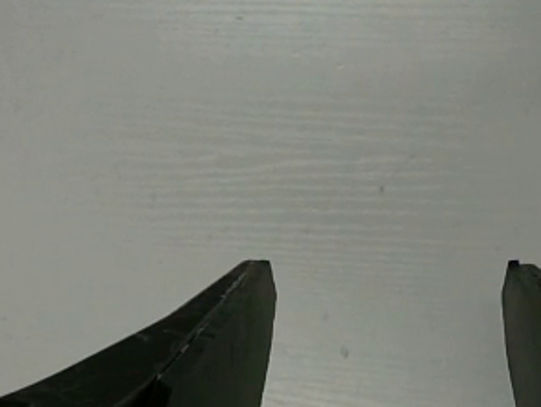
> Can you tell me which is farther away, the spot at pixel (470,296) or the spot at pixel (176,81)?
The spot at pixel (176,81).
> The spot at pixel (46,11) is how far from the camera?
Approximately 33.1 cm.
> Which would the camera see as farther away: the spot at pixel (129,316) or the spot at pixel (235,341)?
The spot at pixel (129,316).
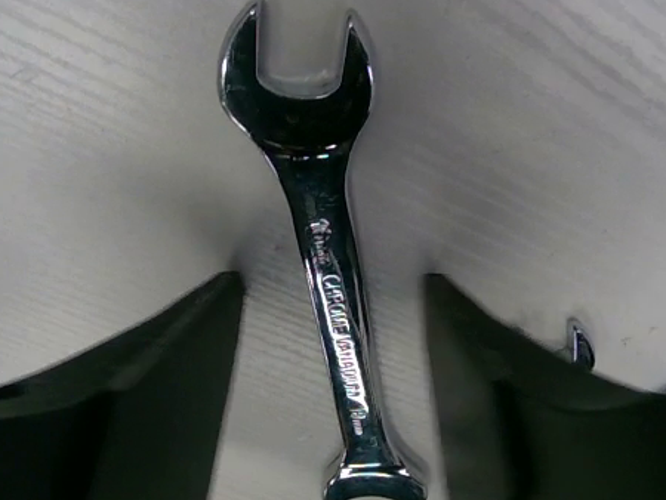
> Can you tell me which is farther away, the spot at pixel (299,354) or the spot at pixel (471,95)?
The spot at pixel (299,354).
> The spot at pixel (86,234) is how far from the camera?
Approximately 14.1 cm.
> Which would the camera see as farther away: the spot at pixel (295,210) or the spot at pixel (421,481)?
The spot at pixel (421,481).
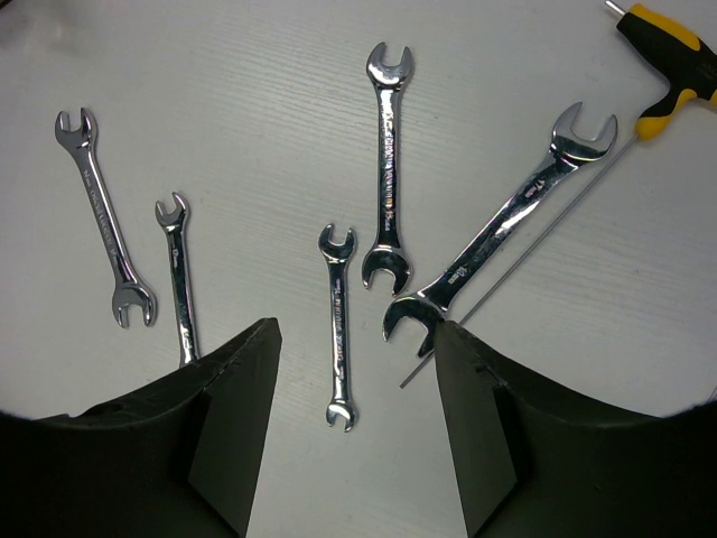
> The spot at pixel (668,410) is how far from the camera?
Approximately 24.7 cm.
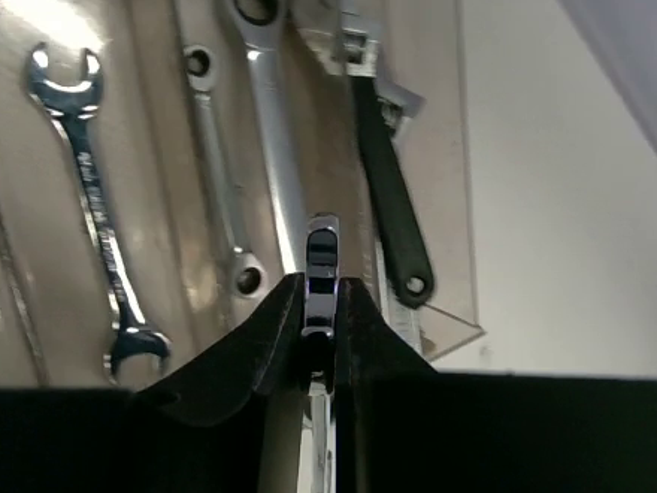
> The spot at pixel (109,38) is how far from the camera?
Approximately 26.5 cm.
